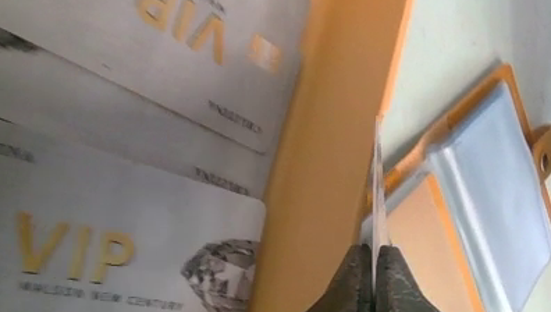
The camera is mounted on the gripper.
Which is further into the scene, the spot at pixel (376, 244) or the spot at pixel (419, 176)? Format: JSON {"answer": "spot at pixel (419, 176)"}
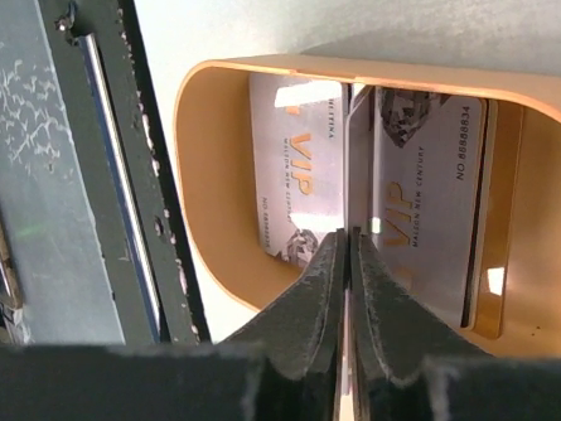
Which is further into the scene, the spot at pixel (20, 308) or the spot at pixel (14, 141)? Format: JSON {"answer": "spot at pixel (20, 308)"}
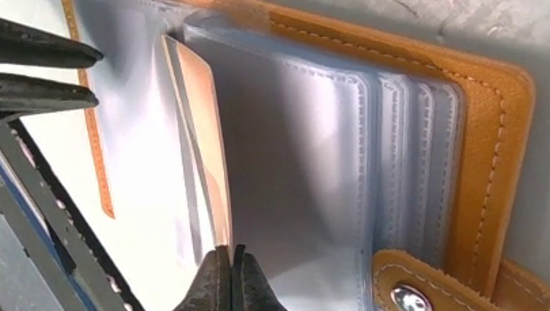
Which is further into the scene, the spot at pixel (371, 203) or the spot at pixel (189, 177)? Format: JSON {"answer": "spot at pixel (189, 177)"}
